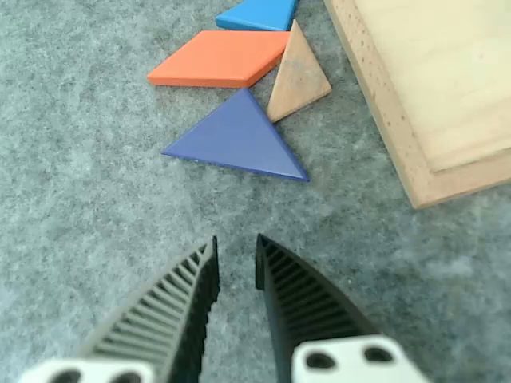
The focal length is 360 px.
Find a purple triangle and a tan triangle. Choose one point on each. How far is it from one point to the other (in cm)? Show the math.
Purple triangle: at (240, 143), depth ≈ 15.4 cm
Tan triangle: at (297, 76), depth ≈ 15.8 cm
Offset in the image plane ≈ 3.9 cm
Depth offset = 15.8 - 15.4 = 0.4 cm
Straight-line distance = sqrt(offset in the image plane^2 + depth offset^2) = sqrt(3.9^2 + 0.4^2) = 3.9 cm
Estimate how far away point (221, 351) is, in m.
0.15
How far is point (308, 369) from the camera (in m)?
0.07
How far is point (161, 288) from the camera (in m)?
0.10
